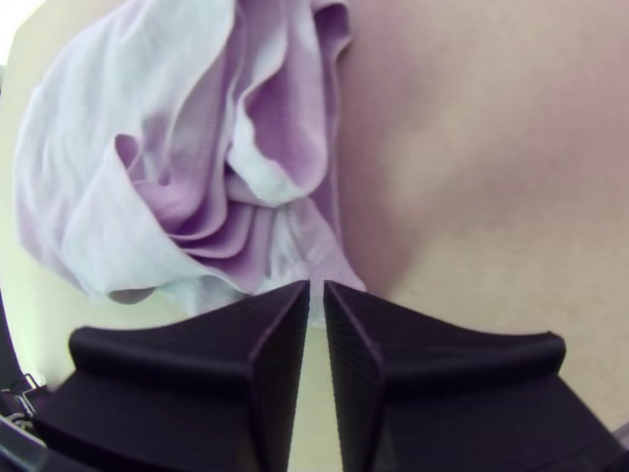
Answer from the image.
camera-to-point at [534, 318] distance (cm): 11.7
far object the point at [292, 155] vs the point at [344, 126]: point at [344, 126]
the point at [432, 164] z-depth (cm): 12.6
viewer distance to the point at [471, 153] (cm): 11.9
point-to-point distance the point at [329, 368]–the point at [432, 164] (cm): 11.0
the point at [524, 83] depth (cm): 10.4
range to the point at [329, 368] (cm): 15.9
